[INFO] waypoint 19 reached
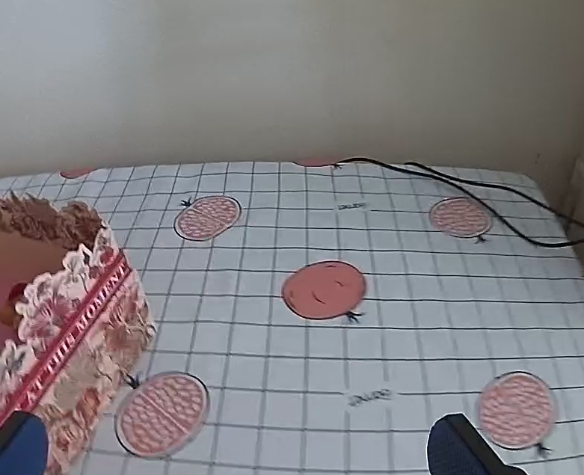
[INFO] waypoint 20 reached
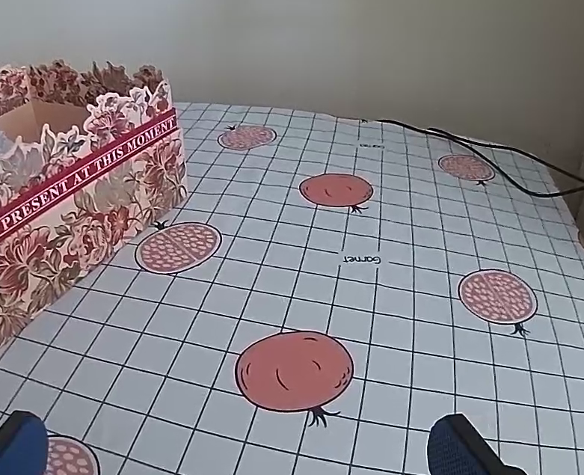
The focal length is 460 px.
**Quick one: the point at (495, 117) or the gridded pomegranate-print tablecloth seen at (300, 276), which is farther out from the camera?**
The point at (495, 117)

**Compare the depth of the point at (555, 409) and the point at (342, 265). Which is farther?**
The point at (342, 265)

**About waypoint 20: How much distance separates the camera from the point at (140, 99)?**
33.1 cm

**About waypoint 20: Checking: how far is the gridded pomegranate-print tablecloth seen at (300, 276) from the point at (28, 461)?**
27.1 cm

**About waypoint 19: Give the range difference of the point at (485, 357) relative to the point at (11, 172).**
-26.7 cm

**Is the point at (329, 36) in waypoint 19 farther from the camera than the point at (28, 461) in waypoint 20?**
Yep

